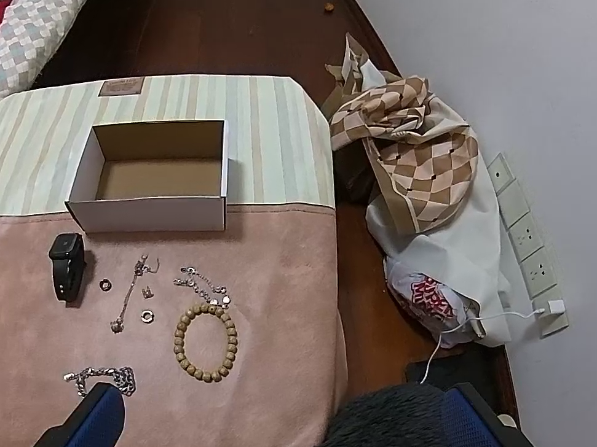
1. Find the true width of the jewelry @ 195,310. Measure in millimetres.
68 mm
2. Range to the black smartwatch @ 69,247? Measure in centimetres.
36.6 cm
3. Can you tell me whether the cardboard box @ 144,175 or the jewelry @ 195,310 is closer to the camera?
the jewelry
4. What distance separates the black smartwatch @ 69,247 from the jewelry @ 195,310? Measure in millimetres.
159 mm
